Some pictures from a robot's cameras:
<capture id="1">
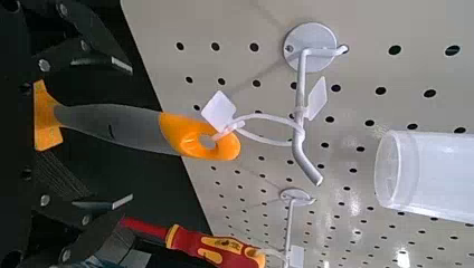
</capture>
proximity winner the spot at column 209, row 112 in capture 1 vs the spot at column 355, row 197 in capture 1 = The spot at column 209, row 112 in capture 1.
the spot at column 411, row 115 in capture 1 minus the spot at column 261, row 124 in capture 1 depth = -4.4 centimeters.
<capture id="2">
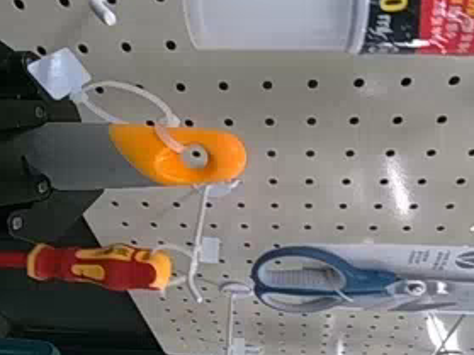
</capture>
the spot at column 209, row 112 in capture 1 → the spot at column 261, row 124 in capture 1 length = 11.2 centimeters.
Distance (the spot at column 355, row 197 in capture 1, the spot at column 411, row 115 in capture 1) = 11.1 centimeters.
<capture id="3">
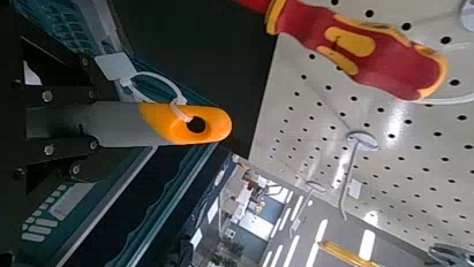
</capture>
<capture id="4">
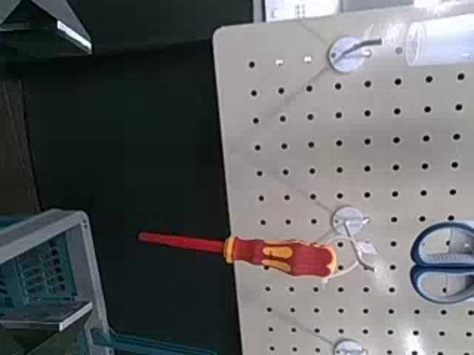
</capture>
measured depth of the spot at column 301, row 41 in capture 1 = 15.3 centimeters.
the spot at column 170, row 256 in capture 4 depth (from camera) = 42.2 centimeters.
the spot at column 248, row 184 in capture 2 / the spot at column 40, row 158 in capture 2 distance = 19.8 centimeters.
